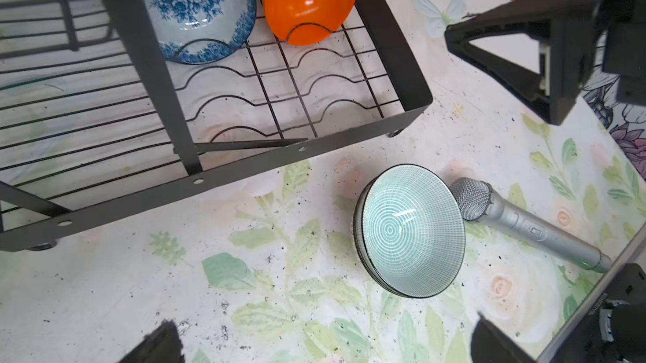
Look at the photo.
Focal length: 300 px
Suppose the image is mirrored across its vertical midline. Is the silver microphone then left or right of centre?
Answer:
left
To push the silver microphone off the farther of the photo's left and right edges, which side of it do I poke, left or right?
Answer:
right
